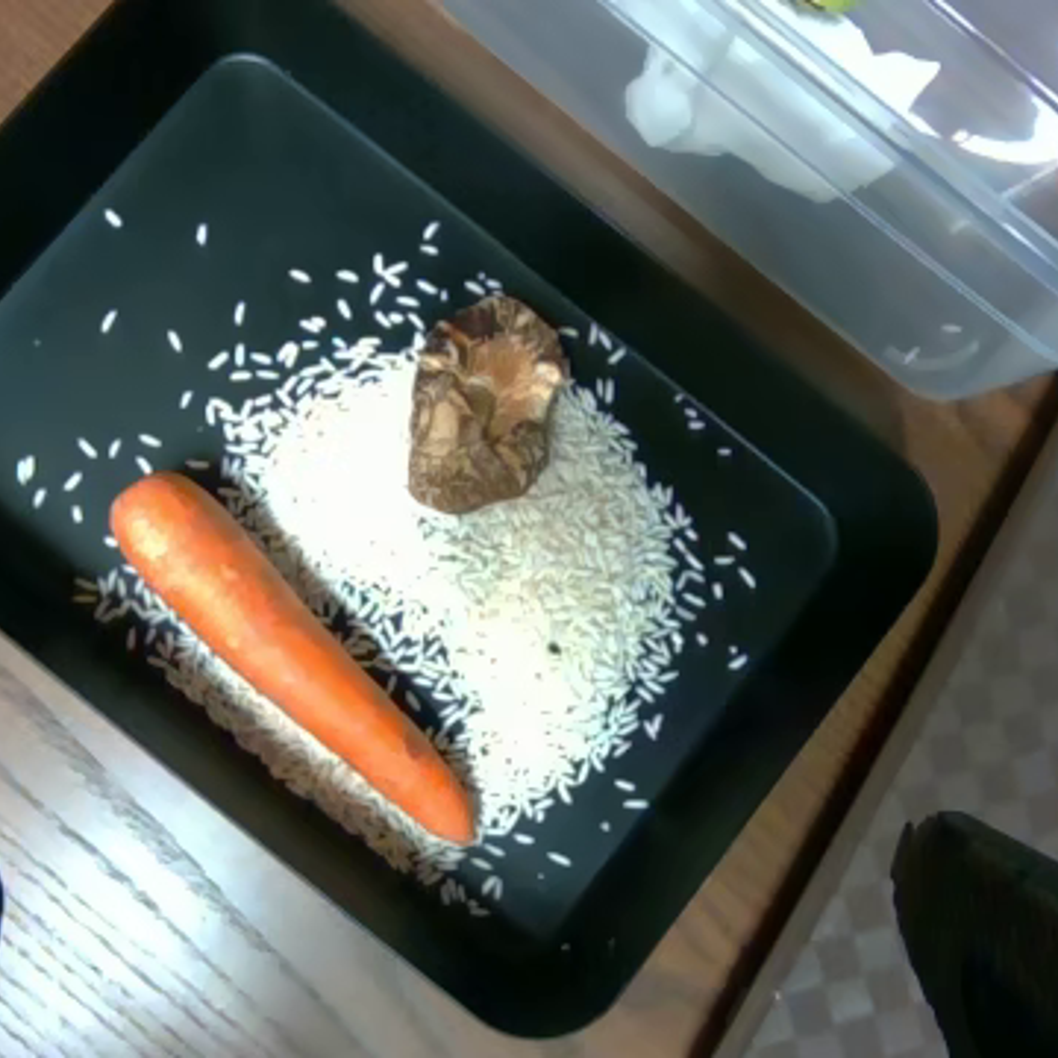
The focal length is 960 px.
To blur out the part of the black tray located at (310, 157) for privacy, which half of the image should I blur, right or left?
left
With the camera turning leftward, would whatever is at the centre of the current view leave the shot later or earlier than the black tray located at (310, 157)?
earlier
